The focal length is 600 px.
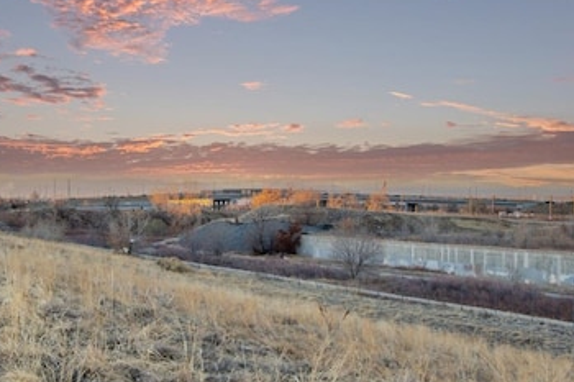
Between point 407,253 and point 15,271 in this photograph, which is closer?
point 15,271

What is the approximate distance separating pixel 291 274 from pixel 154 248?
23835mm

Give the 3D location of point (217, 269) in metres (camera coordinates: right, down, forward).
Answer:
(-5.51, 6.21, 46.37)

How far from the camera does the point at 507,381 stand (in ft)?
28.3

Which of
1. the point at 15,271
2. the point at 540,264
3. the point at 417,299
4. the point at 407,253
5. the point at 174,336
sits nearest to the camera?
the point at 174,336

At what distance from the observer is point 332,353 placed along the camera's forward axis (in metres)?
8.77

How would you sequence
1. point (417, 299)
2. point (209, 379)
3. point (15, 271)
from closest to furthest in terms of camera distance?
point (209, 379)
point (15, 271)
point (417, 299)

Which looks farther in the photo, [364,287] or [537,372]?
[364,287]

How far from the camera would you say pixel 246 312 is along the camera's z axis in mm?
12576

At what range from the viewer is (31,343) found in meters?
6.79

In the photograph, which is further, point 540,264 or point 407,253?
point 407,253

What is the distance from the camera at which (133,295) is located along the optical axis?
12578mm

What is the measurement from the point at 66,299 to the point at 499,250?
47.6 meters

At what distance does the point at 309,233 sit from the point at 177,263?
121 ft

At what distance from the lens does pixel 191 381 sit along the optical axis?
6.23 meters

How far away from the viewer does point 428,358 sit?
34.4 ft

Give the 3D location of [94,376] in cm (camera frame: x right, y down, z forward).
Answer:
(-204, 196, 614)

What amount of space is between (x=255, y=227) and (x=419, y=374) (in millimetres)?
69200

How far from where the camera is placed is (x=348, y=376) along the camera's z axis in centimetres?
738

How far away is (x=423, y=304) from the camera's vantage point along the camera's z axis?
33.4 meters

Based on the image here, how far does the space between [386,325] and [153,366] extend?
10909 millimetres

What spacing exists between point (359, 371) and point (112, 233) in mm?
67210

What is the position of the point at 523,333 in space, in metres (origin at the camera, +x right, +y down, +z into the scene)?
(9.72, 5.93, 25.58)
